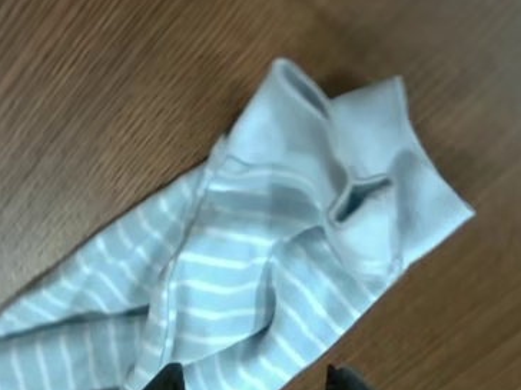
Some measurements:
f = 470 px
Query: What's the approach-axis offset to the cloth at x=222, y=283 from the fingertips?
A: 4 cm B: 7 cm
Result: B
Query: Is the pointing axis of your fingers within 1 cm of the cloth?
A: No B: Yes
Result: A
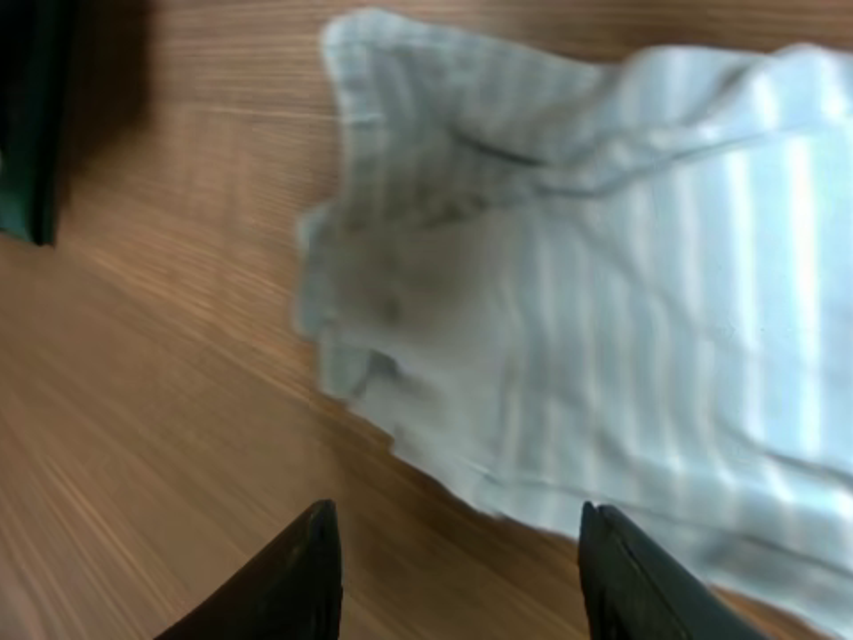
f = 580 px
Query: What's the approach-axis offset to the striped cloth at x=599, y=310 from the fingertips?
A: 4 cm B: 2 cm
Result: A
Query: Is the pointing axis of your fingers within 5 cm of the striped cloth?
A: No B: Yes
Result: B
